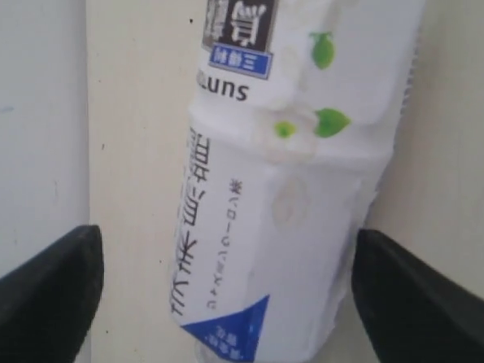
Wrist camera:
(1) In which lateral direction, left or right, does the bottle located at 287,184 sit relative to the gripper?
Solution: right
